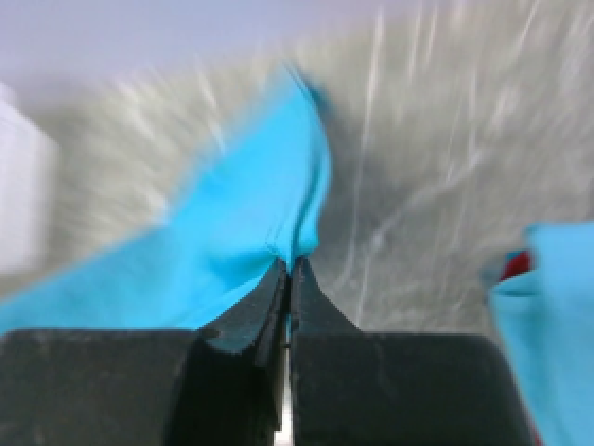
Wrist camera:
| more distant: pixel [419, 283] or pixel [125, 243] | pixel [125, 243] |
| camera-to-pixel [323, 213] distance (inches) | 16 |
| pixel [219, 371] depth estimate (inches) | 2 |
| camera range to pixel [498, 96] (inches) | 15 |
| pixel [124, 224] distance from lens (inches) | 19 |
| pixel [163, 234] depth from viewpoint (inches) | 17 |
